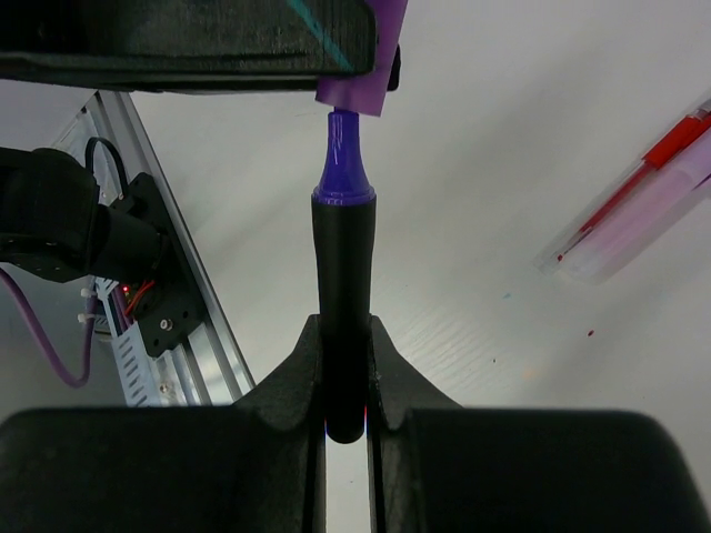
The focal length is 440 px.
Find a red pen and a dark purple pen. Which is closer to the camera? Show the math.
Red pen: at (692, 127), depth ~ 22.8 cm
Dark purple pen: at (344, 194), depth ~ 10.4 cm
Compare the depths: 10.4 < 22.8
Closer to the camera: dark purple pen
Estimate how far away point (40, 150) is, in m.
0.32
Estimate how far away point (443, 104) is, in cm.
31.6
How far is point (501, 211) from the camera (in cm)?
27.5
